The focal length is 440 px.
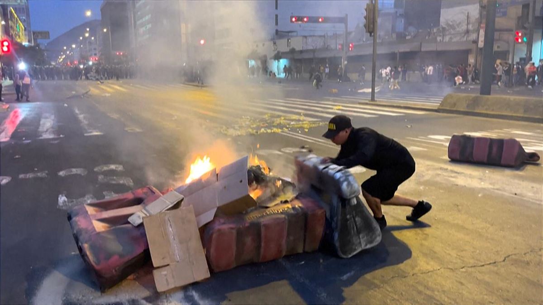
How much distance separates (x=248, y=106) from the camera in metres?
15.3

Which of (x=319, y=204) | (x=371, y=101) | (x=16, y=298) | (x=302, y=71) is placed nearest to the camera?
(x=16, y=298)

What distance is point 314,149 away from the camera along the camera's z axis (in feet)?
25.4

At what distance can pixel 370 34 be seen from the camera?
54.7 ft

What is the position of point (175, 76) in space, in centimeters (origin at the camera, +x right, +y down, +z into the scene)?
(-556, -442, 2548)

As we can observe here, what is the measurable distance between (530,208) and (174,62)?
18.9 metres

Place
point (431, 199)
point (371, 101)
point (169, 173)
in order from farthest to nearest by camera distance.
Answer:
1. point (371, 101)
2. point (169, 173)
3. point (431, 199)

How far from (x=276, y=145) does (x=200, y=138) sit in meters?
1.76

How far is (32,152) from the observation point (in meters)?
7.45

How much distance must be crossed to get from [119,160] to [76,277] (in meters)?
4.04

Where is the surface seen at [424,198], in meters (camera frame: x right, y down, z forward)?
(1.73, 0.52, 4.95)

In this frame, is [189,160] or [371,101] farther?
[371,101]

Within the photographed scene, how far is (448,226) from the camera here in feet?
13.4

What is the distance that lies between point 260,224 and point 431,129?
7863mm

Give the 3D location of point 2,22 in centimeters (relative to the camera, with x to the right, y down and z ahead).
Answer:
(-1627, -787, 2655)

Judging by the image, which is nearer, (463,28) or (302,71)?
(463,28)

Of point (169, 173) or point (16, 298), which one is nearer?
point (16, 298)

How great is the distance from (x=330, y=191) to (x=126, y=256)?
1569 mm

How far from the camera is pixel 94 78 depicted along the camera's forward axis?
4553 cm

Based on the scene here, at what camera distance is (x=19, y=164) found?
21.7ft

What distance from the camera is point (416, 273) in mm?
3168

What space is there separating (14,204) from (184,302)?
2881 millimetres
